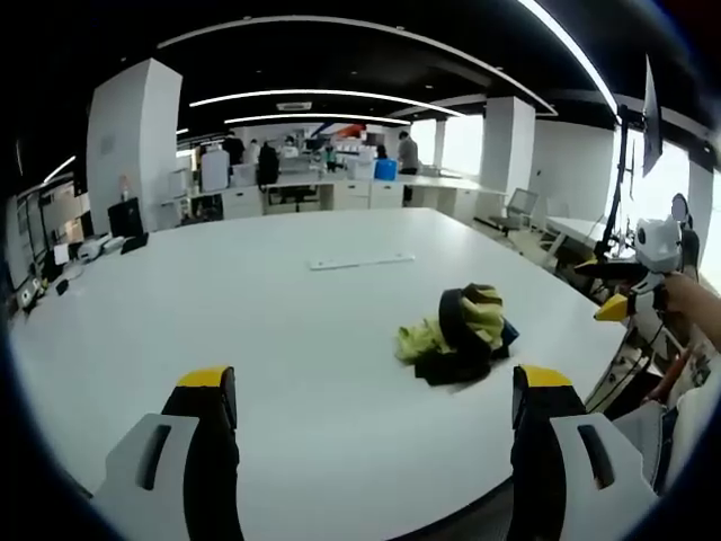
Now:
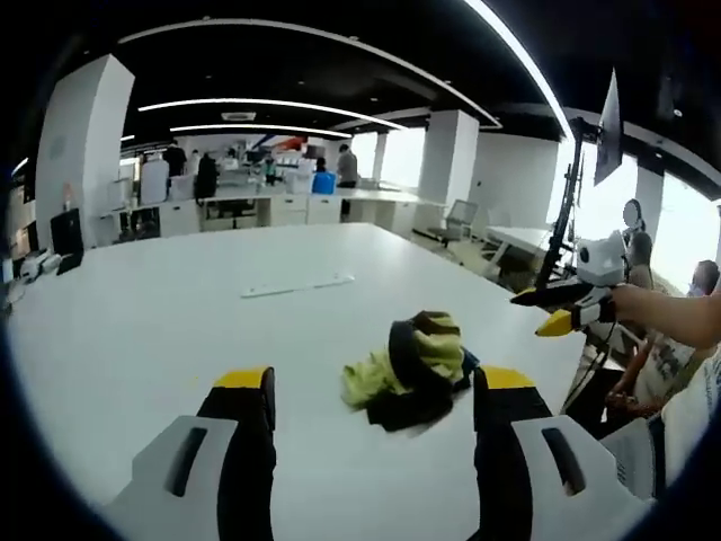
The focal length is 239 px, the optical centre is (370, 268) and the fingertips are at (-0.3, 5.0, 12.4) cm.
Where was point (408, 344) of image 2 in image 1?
[456, 310]
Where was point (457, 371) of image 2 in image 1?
[497, 338]
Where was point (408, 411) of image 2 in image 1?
[451, 370]
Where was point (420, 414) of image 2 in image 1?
[461, 372]
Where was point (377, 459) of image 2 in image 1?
[419, 408]
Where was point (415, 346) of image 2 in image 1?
[461, 312]
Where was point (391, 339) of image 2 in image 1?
[441, 305]
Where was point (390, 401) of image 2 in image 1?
[437, 361]
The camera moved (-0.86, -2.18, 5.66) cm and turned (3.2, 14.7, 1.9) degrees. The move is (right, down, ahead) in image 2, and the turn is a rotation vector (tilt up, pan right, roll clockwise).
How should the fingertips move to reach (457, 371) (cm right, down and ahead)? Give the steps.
In image 1: (497, 338)
Lens distortion: too large to triangulate
Depth ≈ 29.8 cm
Right of the camera ≈ 12.3 cm
Down from the camera ≈ 14.5 cm
Offset = (right, down, depth) − fingertips = (12.3, 14.5, 29.8) − (-0.3, 5.0, 12.4) = (12.6, 9.5, 17.4) cm
Would closing now pinch that exact spot? no
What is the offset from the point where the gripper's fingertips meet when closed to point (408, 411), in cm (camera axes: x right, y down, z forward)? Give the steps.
In image 1: (451, 370)
Lens distortion: too large to triangulate
Depth ≈ 27.1 cm
Right of the camera ≈ 5.0 cm
Down from the camera ≈ 18.9 cm
Offset = (right, down, depth) − fingertips = (5.0, 18.9, 27.1) − (-0.3, 5.0, 12.4) = (5.3, 13.9, 14.7) cm
Would closing now pinch that exact spot? no
